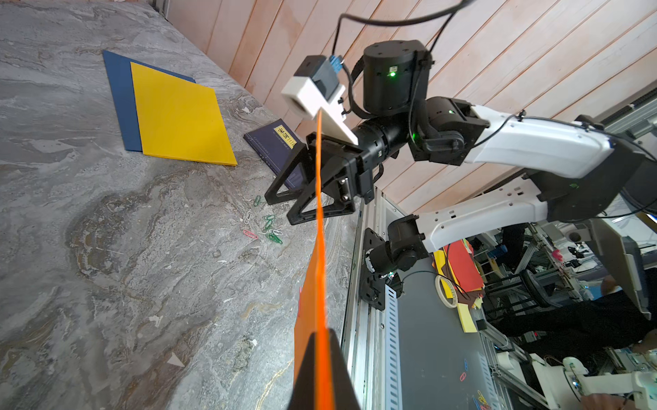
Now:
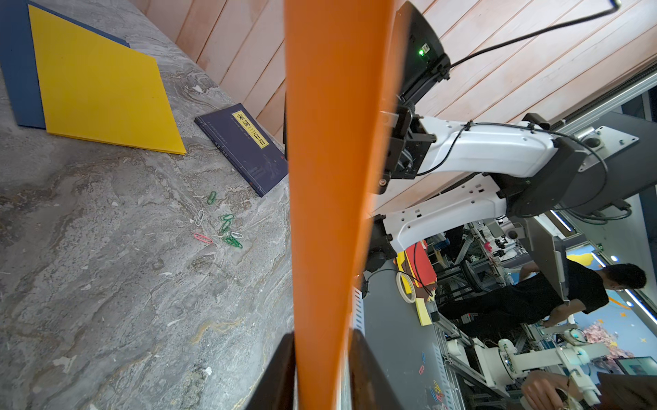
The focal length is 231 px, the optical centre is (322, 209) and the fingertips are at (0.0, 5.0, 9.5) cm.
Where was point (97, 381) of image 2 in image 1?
[176, 336]
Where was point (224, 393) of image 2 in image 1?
[267, 362]
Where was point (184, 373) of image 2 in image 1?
[236, 341]
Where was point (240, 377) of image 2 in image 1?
[280, 352]
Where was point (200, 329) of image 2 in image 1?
[248, 307]
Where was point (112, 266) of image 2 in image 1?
[185, 252]
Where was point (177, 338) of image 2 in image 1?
[231, 313]
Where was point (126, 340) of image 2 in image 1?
[195, 309]
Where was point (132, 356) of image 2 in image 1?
[199, 322]
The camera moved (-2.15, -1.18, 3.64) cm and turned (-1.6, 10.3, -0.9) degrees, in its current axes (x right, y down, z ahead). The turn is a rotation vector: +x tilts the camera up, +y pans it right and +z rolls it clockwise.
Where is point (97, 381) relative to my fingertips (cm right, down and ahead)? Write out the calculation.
Same point in image 1: (176, 336)
Lens distortion: small
Without the rotation = (176, 336) rotated by (1.6, -10.3, 0.9) degrees = (110, 343)
Disparity in y = 343 − 381 = -38 px
Pixels from centre = 343 − 209 = 134 px
Depth = (focal length × move down − pixels from centre × move ahead) ÷ disparity = (231 × (-1.18) − 134 × 3.64) ÷ (-38) = (-272.58 − 487.76) ÷ (-38) = -760.34 ÷ (-38) = 20.0 cm
Right of the camera ≈ -19.7 cm
Down from the camera ≈ 14.1 cm
From the fingertips = (right, down, depth) − fingertips = (-19.7, 14.1, 20.0) − (0.0, 5.0, 9.5) = (-19.7, 9.1, 10.5) cm
Between the fingers? no
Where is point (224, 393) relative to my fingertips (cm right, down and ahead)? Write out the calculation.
Same point in image 1: (267, 362)
Lens distortion: small
Without the rotation = (267, 362) rotated by (1.6, -10.3, 0.9) degrees = (220, 361)
Disparity in y = 361 − 393 = -32 px
Pixels from centre = 361 − 209 = 152 px
Depth = (focal length × move down − pixels from centre × move ahead) ÷ disparity = (231 × (-1.18) − 152 × 3.64) ÷ (-32) = (-272.58 − 553.28) ÷ (-32) = -825.86 ÷ (-32) = 25.8 cm
Right of the camera ≈ -11.0 cm
Down from the camera ≈ 19.3 cm
From the fingertips = (right, down, depth) − fingertips = (-11.0, 19.3, 25.8) − (0.0, 5.0, 9.5) = (-11.0, 14.3, 16.3) cm
Between the fingers? no
